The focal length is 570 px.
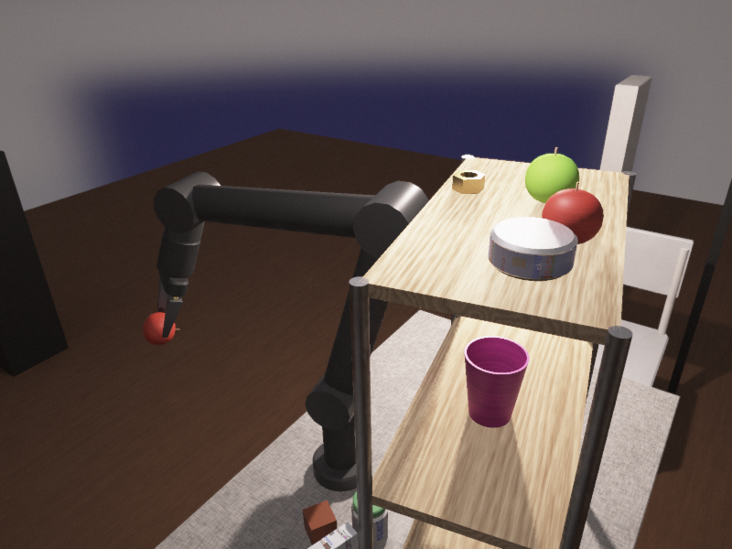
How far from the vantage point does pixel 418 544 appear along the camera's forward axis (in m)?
0.97

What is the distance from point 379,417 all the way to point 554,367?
0.48 meters

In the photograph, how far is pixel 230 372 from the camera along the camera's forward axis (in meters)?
2.75

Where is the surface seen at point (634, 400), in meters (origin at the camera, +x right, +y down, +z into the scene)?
(0.617, 0.289, 1.306)

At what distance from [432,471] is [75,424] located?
222.1 cm

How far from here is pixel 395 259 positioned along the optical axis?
59.9 cm

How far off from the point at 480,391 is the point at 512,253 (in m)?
0.28

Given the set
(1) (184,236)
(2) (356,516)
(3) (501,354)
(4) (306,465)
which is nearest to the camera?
(3) (501,354)

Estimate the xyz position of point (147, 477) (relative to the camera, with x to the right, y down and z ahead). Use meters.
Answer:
(-0.842, 0.782, 2.193)

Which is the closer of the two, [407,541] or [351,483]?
[407,541]

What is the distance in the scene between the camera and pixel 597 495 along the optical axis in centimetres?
107.6

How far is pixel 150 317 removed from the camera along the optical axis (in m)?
1.14

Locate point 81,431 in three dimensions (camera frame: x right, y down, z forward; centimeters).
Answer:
(-120.8, 66.7, 241.6)

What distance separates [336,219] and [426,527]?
57.1 cm

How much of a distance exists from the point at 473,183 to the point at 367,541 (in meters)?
0.49

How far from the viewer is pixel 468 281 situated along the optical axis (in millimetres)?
555

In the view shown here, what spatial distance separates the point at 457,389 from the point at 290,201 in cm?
39.1

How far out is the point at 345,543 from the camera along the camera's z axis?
92.5 cm

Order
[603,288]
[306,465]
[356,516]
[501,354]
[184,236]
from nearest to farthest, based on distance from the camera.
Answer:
[603,288], [501,354], [356,516], [184,236], [306,465]

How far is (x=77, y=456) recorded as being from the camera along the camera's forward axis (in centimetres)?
229.4

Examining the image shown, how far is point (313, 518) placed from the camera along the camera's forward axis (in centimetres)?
98.8

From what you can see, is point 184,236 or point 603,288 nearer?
point 603,288
